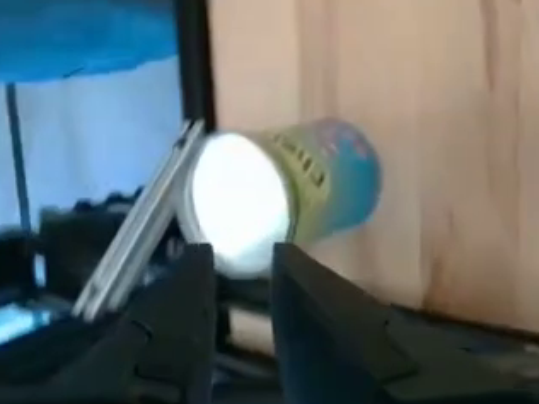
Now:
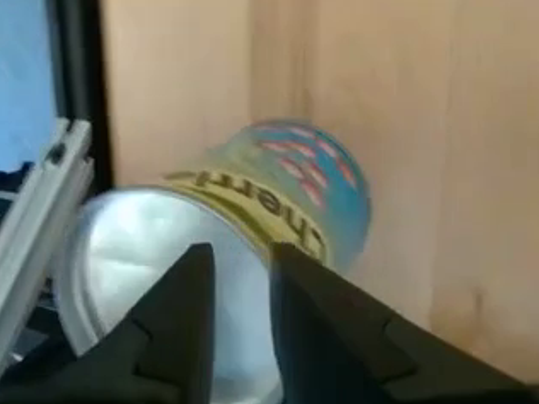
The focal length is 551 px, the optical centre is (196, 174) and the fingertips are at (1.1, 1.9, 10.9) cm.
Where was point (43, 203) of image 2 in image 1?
[169, 175]
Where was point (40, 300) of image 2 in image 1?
[163, 237]
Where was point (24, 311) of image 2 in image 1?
[148, 249]
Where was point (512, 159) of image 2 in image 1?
[459, 123]
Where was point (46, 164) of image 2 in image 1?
[174, 149]
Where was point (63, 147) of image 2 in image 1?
[186, 138]
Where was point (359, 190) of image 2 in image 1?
[367, 157]
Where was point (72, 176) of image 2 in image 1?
[189, 157]
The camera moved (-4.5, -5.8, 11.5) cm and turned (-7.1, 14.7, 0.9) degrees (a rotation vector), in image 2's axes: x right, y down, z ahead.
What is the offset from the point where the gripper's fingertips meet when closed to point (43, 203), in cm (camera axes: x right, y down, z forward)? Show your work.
Same point in image 1: (169, 175)
Lens distortion: small
With the camera's turn undone = (169, 175) rotated by (7.1, -14.7, -0.9) degrees = (21, 106)
Disparity in y = 106 - 203 = -97 px
Pixels from centre = 106 - 174 = -68 px
Depth = (focal length * move down - pixels from centre * move ahead) / disparity = (551 * (-5.8) - (-68) * 11.5) / (-97) = (-3195.8 - (-782)) / (-97) = -2413.8 / (-97) = 24.9 cm
Right of the camera = (x - centre x) * depth / focal length = (43 - 196) * 24.9 / 551 = -6.9 cm
Down from the camera = (y - centre y) * depth / focal length = (203 - 174) * 24.9 / 551 = 1.3 cm
Offset = (right, down, depth) - fingertips = (-6.9, 1.3, 24.9) - (1.1, 1.9, 10.9) = (-8.0, -0.6, 14.0) cm
Would the fingertips close on that exact spot? no
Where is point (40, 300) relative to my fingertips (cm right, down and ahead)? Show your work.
Same point in image 1: (163, 237)
Lens distortion: small
With the camera's turn undone = (163, 237) rotated by (7.1, -14.7, -0.9) degrees = (17, 171)
Disparity in y = 171 - 300 = -129 px
Pixels from centre = 171 - 174 = -3 px
Depth = (focal length * move down - pixels from centre * move ahead) / disparity = (551 * (-5.8) - (-3) * 11.5) / (-129) = (-3195.8 - (-34.5)) / (-129) = -3161.3 / (-129) = 24.5 cm
Right of the camera = (x - centre x) * depth / focal length = (40 - 196) * 24.5 / 551 = -6.9 cm
Down from the camera = (y - centre y) * depth / focal length = (300 - 174) * 24.5 / 551 = 5.6 cm
Offset = (right, down, depth) - fingertips = (-6.9, 5.6, 24.5) - (1.1, 1.9, 10.9) = (-8.0, 3.7, 13.6) cm
Would the fingertips close on that exact spot? no
